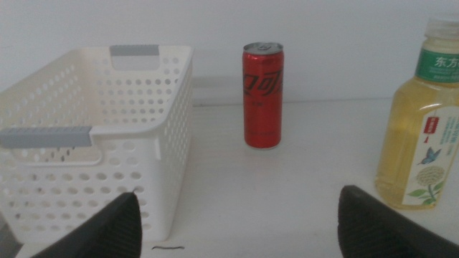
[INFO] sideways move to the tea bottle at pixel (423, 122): Right by 17.7 cm
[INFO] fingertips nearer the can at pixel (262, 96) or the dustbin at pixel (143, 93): The can
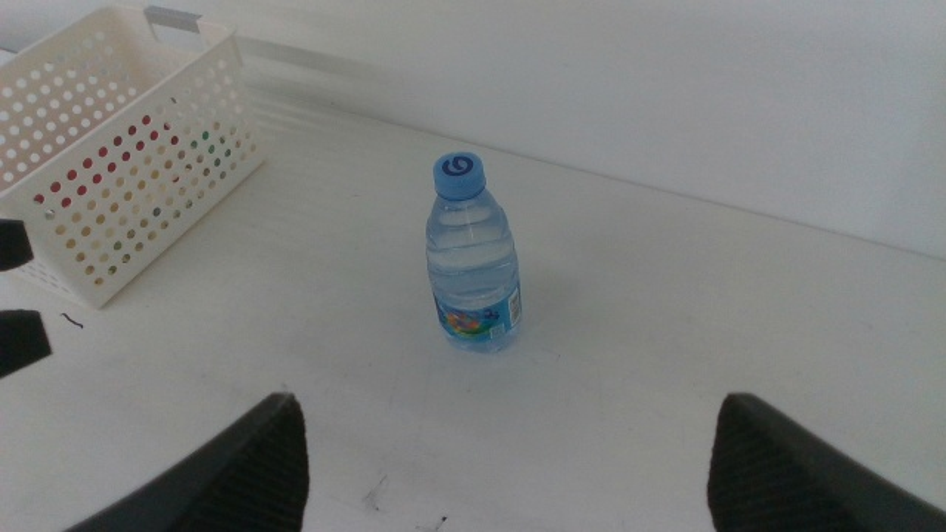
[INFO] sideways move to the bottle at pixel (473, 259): Left by 0.7 cm
